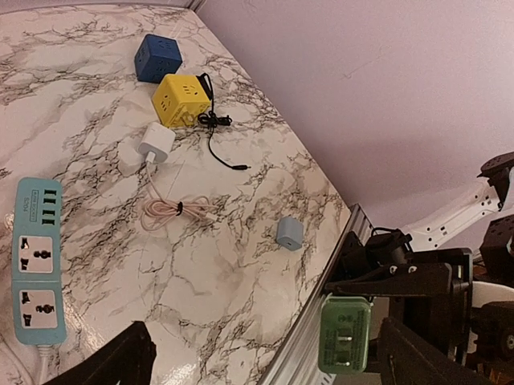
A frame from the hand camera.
Measured sideways from the fingers, the position of the teal power strip at x=38, y=310 is 0.193 meters left.
Along the gripper's pointing direction, the teal power strip at x=38, y=310 lies ahead of the fingertips by 0.045 meters.
Seen from the hand camera, aiming at the teal power strip at x=38, y=310 calls for a shift down.
